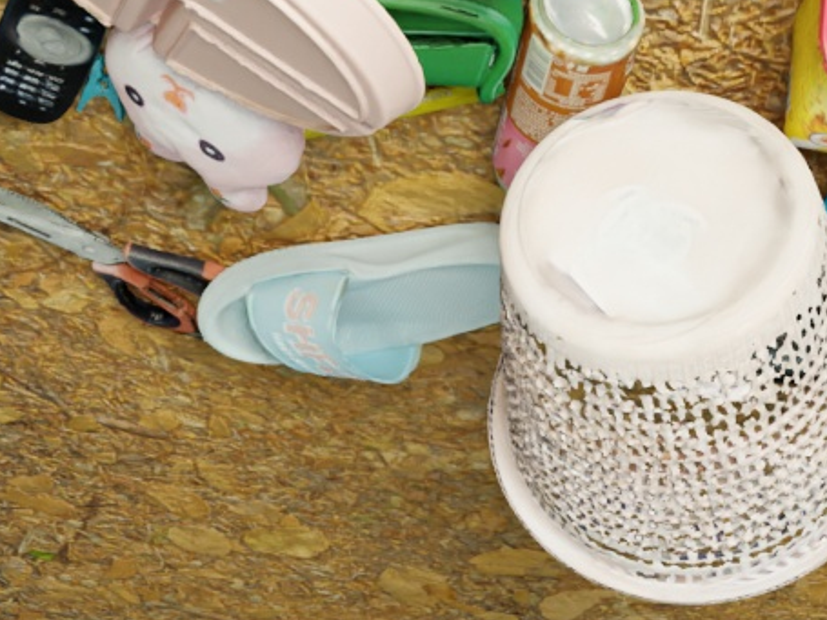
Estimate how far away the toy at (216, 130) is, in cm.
89.5
